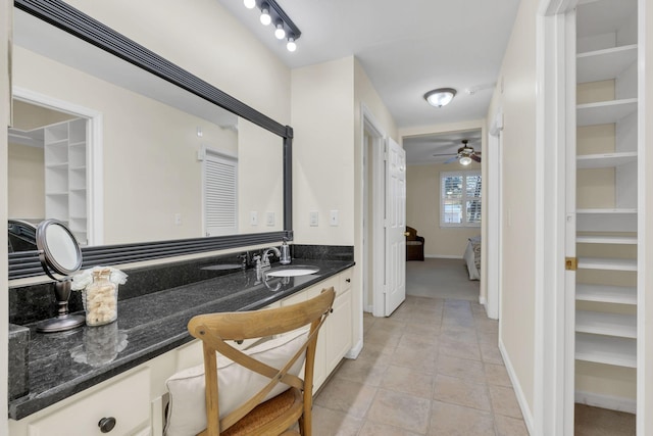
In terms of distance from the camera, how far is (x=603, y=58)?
1.50 m

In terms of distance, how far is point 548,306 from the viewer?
4.70 ft

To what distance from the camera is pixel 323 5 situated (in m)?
1.91

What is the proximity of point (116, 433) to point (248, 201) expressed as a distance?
1.59 metres

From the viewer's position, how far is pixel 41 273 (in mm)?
1062

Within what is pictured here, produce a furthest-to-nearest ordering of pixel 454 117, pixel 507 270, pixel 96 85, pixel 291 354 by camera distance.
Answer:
1. pixel 454 117
2. pixel 507 270
3. pixel 96 85
4. pixel 291 354

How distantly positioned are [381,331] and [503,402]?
1.29 m

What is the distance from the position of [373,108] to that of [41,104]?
103 inches

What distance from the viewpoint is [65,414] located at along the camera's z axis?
0.67 meters

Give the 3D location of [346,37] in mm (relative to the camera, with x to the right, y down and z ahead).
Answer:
(147, -1330, 2238)

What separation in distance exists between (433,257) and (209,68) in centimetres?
753

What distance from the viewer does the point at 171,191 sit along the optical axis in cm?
159

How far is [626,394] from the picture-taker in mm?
1763

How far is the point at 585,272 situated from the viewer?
1780 mm

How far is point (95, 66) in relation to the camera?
4.10 ft

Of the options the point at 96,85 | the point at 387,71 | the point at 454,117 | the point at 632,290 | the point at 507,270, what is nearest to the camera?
the point at 96,85

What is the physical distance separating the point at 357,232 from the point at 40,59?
2066 mm

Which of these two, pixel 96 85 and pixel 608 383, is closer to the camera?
pixel 96 85

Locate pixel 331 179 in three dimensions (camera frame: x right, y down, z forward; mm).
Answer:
(38, -320, 2510)

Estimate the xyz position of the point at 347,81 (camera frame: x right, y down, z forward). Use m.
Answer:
(0.17, -1.11, 2.47)

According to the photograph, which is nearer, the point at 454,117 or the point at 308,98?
the point at 308,98

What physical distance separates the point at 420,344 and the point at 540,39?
7.84ft

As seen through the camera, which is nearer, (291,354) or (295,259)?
(291,354)
